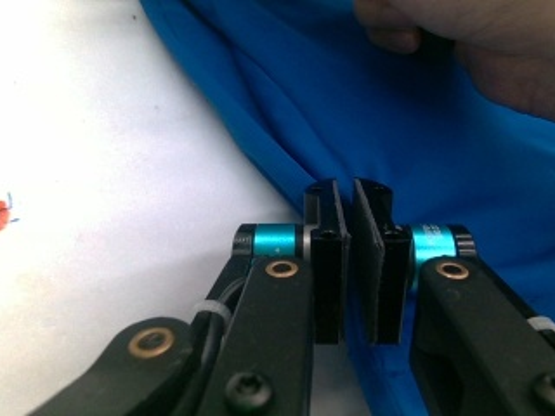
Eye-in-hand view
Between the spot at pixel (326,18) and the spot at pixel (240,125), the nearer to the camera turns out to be the spot at pixel (240,125).
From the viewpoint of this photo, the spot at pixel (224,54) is 13.2 centimeters away.
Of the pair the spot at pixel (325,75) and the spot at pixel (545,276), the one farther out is the spot at pixel (325,75).
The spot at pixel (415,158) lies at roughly 12.4 centimeters from the camera.
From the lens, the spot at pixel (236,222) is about 11.4 centimeters away.
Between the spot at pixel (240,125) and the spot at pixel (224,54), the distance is 3.5 centimeters.
